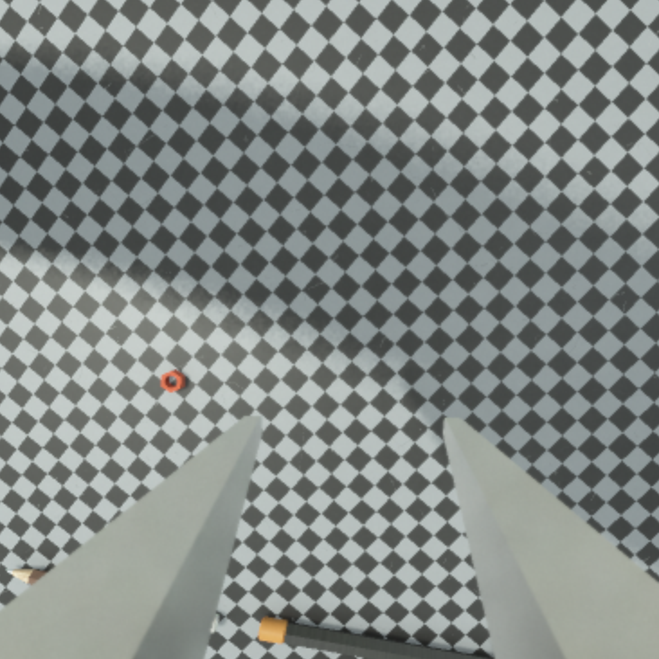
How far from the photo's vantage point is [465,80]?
0.696 feet

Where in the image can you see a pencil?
(377, 649)

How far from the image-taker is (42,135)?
235 mm

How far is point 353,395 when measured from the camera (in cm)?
22.9

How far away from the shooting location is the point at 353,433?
0.758ft

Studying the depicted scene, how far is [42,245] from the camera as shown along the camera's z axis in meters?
0.240

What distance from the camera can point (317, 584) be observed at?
240 millimetres

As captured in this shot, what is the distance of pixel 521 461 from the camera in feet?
0.731

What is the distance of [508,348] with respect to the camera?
0.219 metres

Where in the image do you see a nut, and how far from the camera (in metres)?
(179, 380), 0.233 metres
